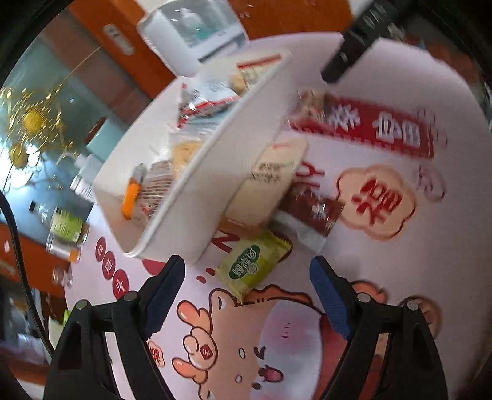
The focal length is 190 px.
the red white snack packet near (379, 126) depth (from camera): 18.1 centimeters.
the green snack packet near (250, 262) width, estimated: 4.0 centimeters.
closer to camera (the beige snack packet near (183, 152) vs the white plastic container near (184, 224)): The white plastic container.
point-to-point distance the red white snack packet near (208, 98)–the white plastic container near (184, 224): 19.6 centimeters.
